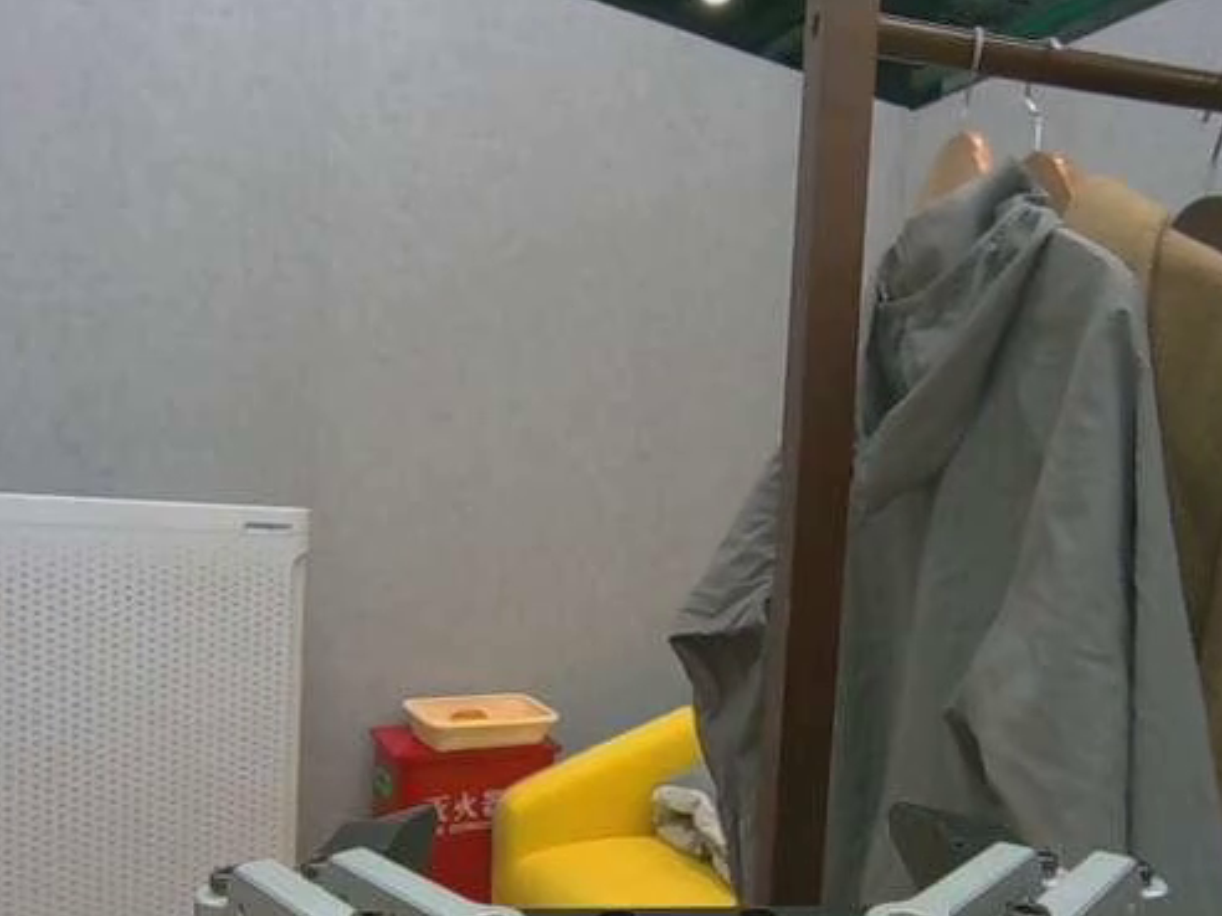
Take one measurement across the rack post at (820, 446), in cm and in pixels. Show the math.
Physical span: about 4.0 cm
Edge pixels: (784, 444), (853, 448)
Span in the image = sqrt((853 - 784)^2 + (448 - 444)^2) = 69 px
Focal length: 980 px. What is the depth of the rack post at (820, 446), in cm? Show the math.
Distance = focal length * physical span / span in the image = 980 * 4.0 / 69 = 56.8 cm
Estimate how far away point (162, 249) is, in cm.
179.5
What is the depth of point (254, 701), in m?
1.575
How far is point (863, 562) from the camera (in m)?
0.585
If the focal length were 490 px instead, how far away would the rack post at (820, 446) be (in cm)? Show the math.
Distance = focal length * physical span / span in the image = 490 * 4.0 / 69 = 28.4 cm
